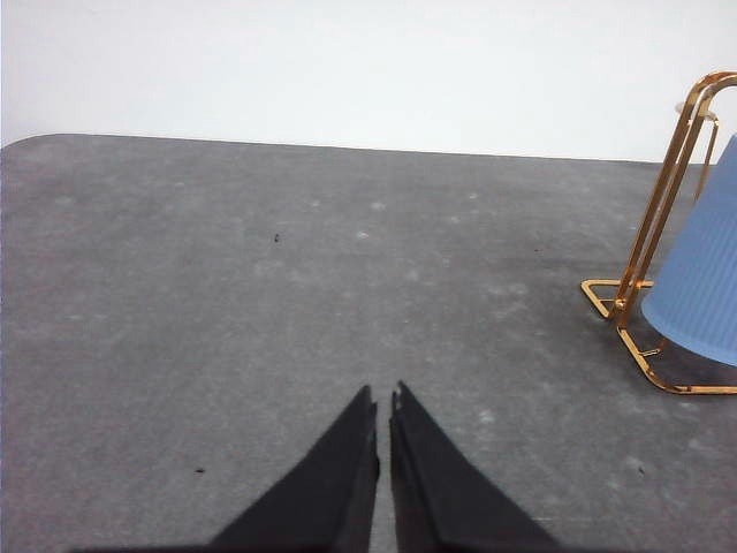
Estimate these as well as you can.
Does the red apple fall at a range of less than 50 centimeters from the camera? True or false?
Not visible.
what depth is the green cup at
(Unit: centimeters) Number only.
No green cup visible.
What is the Euclidean distance between the spot at pixel x=229, y=310 and the spot at pixel x=12, y=270, in centimeters? Number only.
17.3
Is a rack in the frame? True or false?
True.
Estimate the camera's range to the spot at pixel x=492, y=510. (Unit: centimeters) Number only.
7.5
